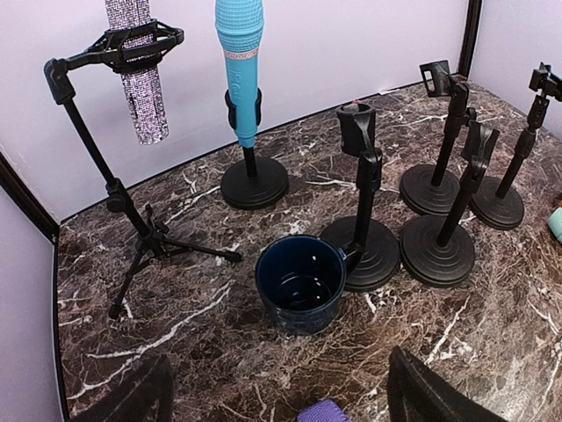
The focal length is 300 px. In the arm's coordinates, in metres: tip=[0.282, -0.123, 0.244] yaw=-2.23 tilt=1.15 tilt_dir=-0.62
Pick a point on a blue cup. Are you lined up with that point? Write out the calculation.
Blue cup: at (301, 270)
Going straight down, the gripper lands at: (300, 414)
Offset right in the image ≈ 0.008 m
Offset up in the image ≈ 0.158 m
Image right, in the arm's axes = (cos(yaw), sin(yaw)) = (cos(-2.23), sin(-2.23)) = (-0.612, -0.790)
Image up, in the arm's axes = (-sin(yaw), cos(yaw)) = (0.790, -0.612)
Move = offset right × image right + offset up × image up = 0.008 × (-0.612, -0.790) + 0.158 × (0.790, -0.612) = (0.120, -0.103) m
Goal = tip + move = (0.282, -0.123) + (0.120, -0.103) = (0.402, -0.226) m
Length of the move = √(0.120² + (-0.103)²) = 0.158 m
Lined up (within 0.02 m)? 0.158 ≥ 0.02, so no
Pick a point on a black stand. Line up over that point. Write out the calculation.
Black stand: at (428, 186)
Going straight down, the gripper lands at: (300, 414)
Offset right in the image ≈ 0.214 m
Offset up in the image ≈ 0.290 m
Image right, in the arm's axes = (cos(yaw), sin(yaw)) = (cos(-2.23), sin(-2.23)) = (-0.612, -0.790)
Image up, in the arm's axes = (-sin(yaw), cos(yaw)) = (0.790, -0.612)
Move = offset right × image right + offset up × image up = 0.214 × (-0.612, -0.790) + 0.290 × (0.790, -0.612) = (0.098, -0.347) m
Goal = tip + move = (0.282, -0.123) + (0.098, -0.347) = (0.380, -0.470) m
Length of the move = √(0.098² + (-0.347)²) = 0.361 m
Already lined up (within 0.02 m)? 0.361 ≥ 0.02, so no
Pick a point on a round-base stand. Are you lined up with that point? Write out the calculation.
Round-base stand: at (244, 192)
Going straight down, the gripper lands at: (300, 414)
Offset right in the image ≈ -0.070 m
Offset up in the image ≈ 0.311 m
Image right, in the arm's axes = (cos(yaw), sin(yaw)) = (cos(-2.23), sin(-2.23)) = (-0.612, -0.790)
Image up, in the arm's axes = (-sin(yaw), cos(yaw)) = (0.790, -0.612)
Move = offset right × image right + offset up × image up = -0.070 × (-0.612, -0.790) + 0.311 × (0.790, -0.612) = (0.289, -0.135) m
Goal = tip + move = (0.282, -0.123) + (0.289, -0.135) = (0.571, -0.258) m
Length of the move = √(0.289² + (-0.135)²) = 0.319 m
Lined up (within 0.02 m)? 0.319 ≥ 0.02, so no
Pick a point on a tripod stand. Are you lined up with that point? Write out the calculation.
Tripod stand: at (108, 52)
Going straight down, the gripper lands at: (300, 414)
Offset right in the image ≈ -0.140 m
Offset up in the image ≈ 0.219 m
Image right, in the arm's axes = (cos(yaw), sin(yaw)) = (cos(-2.23), sin(-2.23)) = (-0.612, -0.790)
Image up, in the arm's axes = (-sin(yaw), cos(yaw)) = (0.790, -0.612)
Move = offset right × image right + offset up × image up = -0.140 × (-0.612, -0.790) + 0.219 × (0.790, -0.612) = (0.259, -0.023) m
Goal = tip + move = (0.282, -0.123) + (0.259, -0.023) = (0.541, -0.146) m
Length of the move = √(0.259² + (-0.023)²) = 0.260 m
Lined up (within 0.02 m)? 0.260 ≥ 0.02, so no
